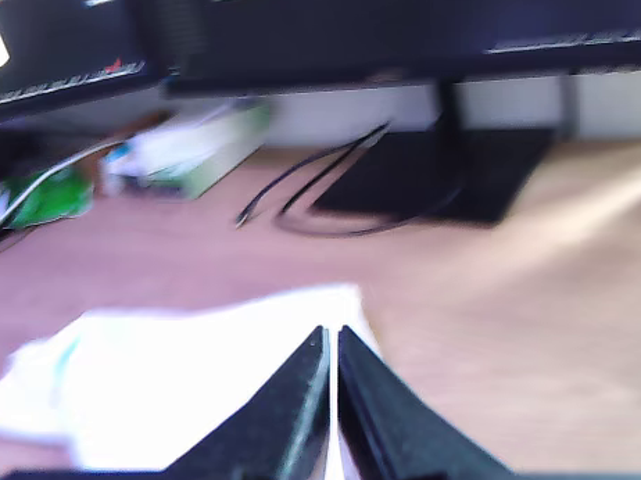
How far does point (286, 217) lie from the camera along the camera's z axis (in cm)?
58.4

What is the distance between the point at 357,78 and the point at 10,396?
1.165 feet

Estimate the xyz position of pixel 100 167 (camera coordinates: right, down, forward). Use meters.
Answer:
(-0.260, -0.086, 0.742)

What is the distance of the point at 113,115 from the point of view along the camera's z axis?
86.9cm

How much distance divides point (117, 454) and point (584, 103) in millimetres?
482

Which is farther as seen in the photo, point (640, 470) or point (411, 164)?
point (411, 164)

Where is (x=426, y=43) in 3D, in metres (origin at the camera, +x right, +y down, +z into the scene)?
(0.081, -0.151, 0.476)

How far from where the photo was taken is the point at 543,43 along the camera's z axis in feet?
1.421

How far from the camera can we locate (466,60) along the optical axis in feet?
1.531

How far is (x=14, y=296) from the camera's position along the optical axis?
0.579 m

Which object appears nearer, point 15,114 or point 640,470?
point 640,470

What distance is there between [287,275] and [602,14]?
0.943 feet

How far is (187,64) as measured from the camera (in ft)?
2.027

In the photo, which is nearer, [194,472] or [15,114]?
[194,472]

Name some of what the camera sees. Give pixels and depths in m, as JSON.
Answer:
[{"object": "towel", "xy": [175, 383], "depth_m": 0.413}]

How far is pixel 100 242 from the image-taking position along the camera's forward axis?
640mm

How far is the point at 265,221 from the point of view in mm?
586

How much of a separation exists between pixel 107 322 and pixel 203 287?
3.08 inches
